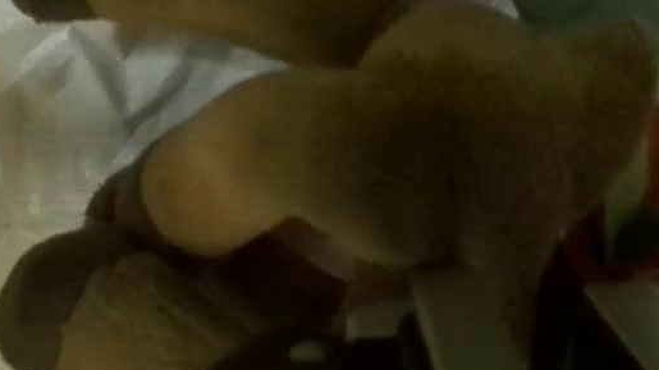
Is point (110,94) nearer to the point the photo was taken from than point (590,110)? Yes or no?
No
What is the true 3D distance from point (396,250) to point (590,110)?
3.2 centimeters
Does point (186,313) lie beyond 30 centimeters of the camera? Yes or no?
No
Camera distance of point (357,117)?
12.4 centimeters
From the camera, how far is point (282,131)?
12.5 centimeters
